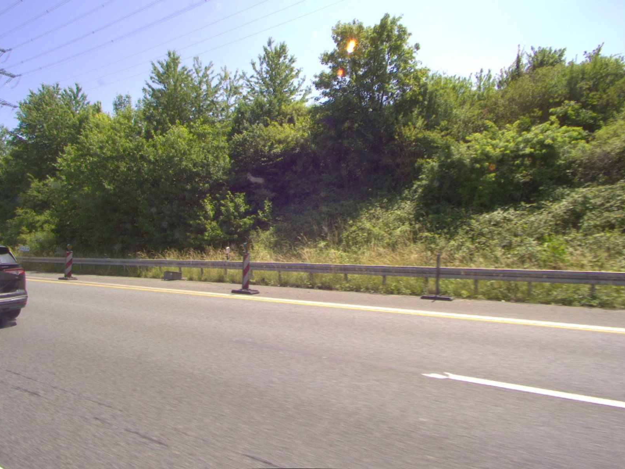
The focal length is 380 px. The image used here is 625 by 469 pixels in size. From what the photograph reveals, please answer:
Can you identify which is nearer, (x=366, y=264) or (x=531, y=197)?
(x=366, y=264)

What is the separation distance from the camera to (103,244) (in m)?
24.7

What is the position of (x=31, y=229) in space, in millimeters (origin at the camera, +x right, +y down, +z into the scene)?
(-20056, -363, 26307)

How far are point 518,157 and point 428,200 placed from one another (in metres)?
3.88

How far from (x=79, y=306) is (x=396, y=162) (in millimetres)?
17346

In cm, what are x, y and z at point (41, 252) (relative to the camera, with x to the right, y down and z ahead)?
(-1900, 121, 2586)

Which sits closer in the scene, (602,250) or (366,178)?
(602,250)

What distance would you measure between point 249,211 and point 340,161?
6.68m

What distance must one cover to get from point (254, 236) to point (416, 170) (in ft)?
29.6

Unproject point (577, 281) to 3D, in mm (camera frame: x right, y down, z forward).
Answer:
(6646, 1128, 9977)

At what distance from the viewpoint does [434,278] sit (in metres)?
11.6

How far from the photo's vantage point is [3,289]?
21.3 feet

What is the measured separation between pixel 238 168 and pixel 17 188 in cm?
2730

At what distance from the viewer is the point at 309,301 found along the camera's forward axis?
987 centimetres

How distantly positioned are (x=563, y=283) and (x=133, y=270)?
674 inches

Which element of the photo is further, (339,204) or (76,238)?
(76,238)

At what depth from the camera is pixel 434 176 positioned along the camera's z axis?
54.7 ft

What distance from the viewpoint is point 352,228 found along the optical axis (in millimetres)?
16811

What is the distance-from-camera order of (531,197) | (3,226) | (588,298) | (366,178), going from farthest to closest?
1. (3,226)
2. (366,178)
3. (531,197)
4. (588,298)

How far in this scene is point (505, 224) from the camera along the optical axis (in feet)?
46.8

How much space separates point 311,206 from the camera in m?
21.2

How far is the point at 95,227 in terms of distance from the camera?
2794cm

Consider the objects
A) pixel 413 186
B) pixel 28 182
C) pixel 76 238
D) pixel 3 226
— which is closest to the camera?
pixel 413 186
